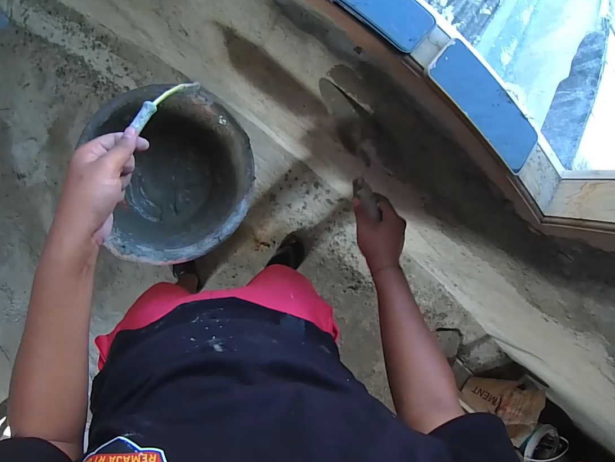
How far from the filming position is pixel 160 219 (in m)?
0.660

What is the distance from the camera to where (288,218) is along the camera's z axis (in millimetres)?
1344

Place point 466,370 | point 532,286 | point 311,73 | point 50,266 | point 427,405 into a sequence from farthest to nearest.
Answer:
point 466,370, point 532,286, point 311,73, point 427,405, point 50,266

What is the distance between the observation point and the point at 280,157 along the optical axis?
1266 mm

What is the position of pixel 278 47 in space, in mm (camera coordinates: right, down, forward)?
(-44, -301, 511)

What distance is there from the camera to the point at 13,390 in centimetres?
22.5

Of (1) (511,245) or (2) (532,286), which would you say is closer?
(1) (511,245)

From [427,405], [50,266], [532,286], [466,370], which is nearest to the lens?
[50,266]

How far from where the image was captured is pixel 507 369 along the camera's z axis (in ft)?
5.236

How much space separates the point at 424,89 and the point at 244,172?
309 mm

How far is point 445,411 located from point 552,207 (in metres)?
0.300

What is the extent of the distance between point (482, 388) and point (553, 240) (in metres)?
1.452

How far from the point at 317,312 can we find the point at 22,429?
48.5 cm

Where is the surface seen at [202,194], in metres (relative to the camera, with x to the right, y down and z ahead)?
(-0.209, -0.075, 0.669)

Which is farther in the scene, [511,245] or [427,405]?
[511,245]

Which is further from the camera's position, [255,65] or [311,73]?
[255,65]

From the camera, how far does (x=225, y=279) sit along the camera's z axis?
4.336 ft

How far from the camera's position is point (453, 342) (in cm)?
147.9

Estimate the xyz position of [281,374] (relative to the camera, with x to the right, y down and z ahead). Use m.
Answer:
(-0.021, 0.121, 0.275)

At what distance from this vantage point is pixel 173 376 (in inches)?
10.38

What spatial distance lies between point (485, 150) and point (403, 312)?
25.8 cm

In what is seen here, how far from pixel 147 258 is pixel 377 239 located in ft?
1.195

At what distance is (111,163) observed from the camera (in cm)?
27.8
